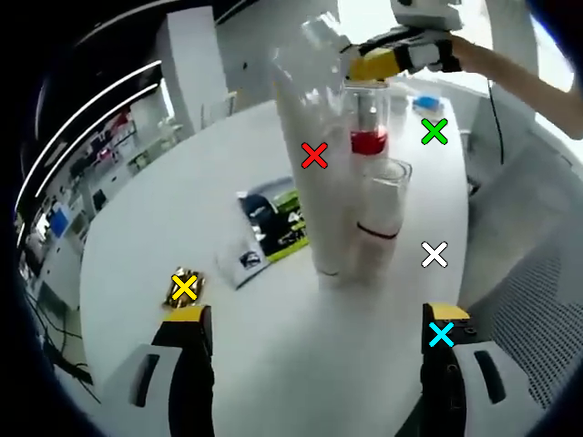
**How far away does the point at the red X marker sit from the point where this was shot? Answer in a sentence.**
The point at the red X marker appears at a camera distance of 0.080 meters.

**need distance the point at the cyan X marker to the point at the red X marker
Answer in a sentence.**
The estimated distance from the point at the red X marker to the point at the cyan X marker is 0.102 meters.

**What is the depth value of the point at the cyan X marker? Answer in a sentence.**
The distance between the camera and the point at the cyan X marker comes out to 0.063 meters.

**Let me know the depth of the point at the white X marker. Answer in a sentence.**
The distance between the lens and the point at the white X marker is 0.184 meters.

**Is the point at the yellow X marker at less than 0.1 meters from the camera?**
No

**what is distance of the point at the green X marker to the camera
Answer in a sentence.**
Seen from the camera, the point at the green X marker lies at a depth of 0.446 meters.

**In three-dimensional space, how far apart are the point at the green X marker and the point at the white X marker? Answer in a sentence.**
In the real scene, the point at the green X marker and the point at the white X marker are separated by 0.475 meters, point to point.

